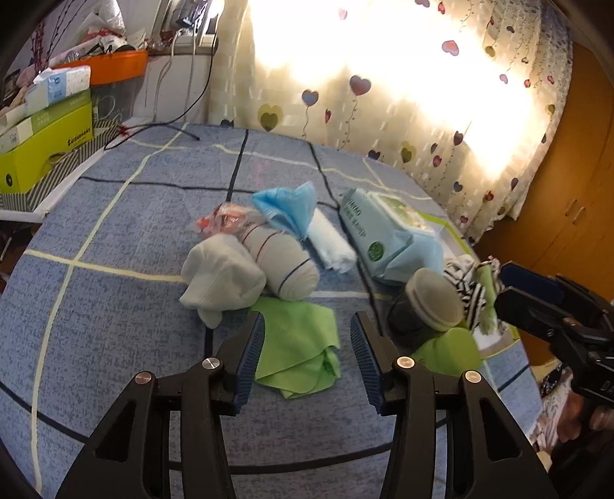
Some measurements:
The spot at column 478, row 342: less than 6.4 inches from camera? no
What's the camera depth reading for the spot at column 243, row 220? The camera is 8.5 inches from the spot at column 243, row 220.
Which of the spot at column 403, row 98 and the spot at column 476, row 375 is the camera farther from? the spot at column 403, row 98
What's the distance from my viewpoint to the spot at column 408, row 347? It's roughly 8.6 inches from the lens.
The spot at column 478, row 342 is how far from the spot at column 403, row 98? About 26.5 inches, straight-line.
